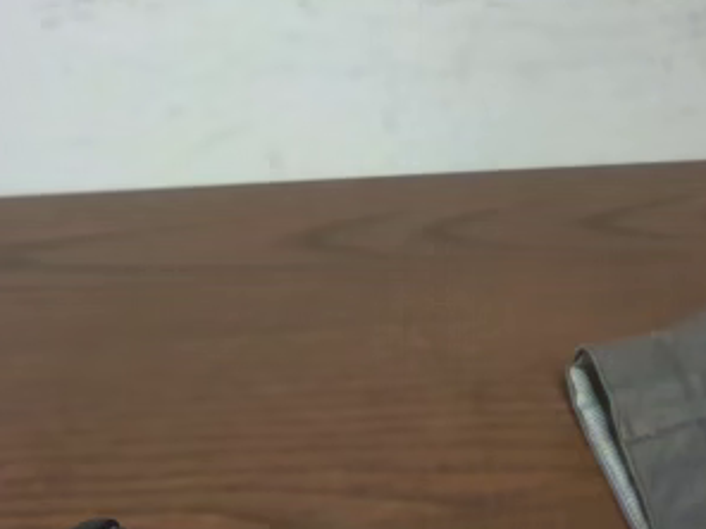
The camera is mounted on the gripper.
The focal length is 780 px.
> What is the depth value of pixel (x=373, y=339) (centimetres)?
Somewhere near 42.9 cm.
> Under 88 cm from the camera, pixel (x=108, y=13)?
yes
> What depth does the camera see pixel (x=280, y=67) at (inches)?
That's 23.0 in.
